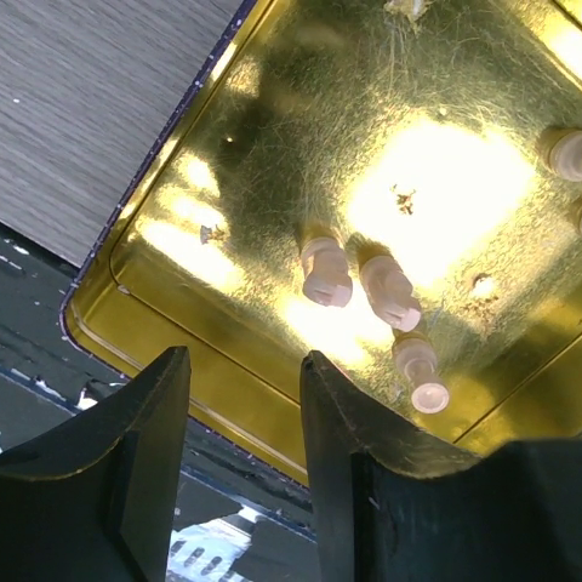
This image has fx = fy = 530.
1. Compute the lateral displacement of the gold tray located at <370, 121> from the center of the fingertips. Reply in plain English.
With respect to the gripper tips, the lateral displacement of the gold tray located at <370, 121> is 2 in right.
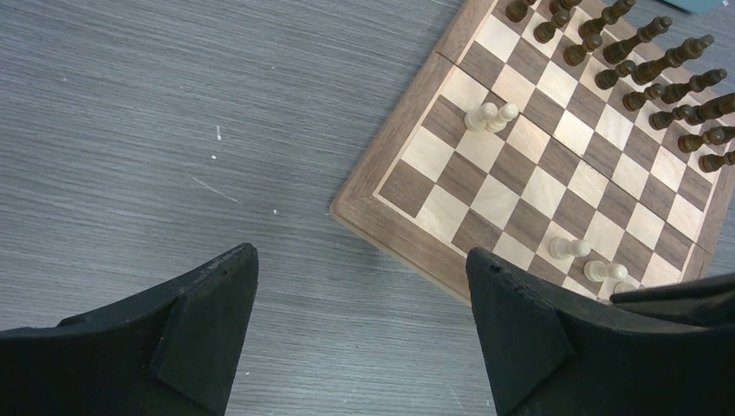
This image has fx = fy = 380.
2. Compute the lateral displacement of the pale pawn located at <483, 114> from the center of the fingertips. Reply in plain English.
With respect to the gripper tips, the lateral displacement of the pale pawn located at <483, 114> is 3 in right.
